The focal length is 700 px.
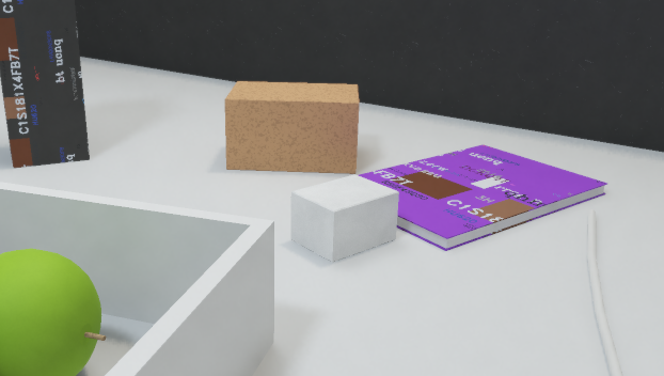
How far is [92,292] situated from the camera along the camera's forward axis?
33.6 cm

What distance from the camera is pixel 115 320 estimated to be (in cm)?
40.4

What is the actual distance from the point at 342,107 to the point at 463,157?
5.39 inches

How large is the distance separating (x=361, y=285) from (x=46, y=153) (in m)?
0.373

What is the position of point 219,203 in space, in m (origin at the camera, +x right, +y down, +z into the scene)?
(-0.096, 0.013, 0.589)

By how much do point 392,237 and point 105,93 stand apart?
58.8 cm

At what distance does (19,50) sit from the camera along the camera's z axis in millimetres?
625

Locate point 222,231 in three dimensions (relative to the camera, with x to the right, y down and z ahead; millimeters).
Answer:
(-58, 23, 369)

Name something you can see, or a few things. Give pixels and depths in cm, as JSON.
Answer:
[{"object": "book", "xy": [478, 193], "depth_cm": 60.0}, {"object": "box", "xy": [344, 217], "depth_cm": 48.6}]

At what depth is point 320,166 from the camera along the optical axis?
2.191 feet

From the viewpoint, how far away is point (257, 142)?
26.01 inches

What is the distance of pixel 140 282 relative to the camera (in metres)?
0.395

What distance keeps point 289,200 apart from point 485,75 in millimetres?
359

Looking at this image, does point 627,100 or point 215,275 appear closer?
point 215,275

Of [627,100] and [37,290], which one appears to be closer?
[37,290]

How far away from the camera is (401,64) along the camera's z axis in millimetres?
899

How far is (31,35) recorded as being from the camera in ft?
2.050
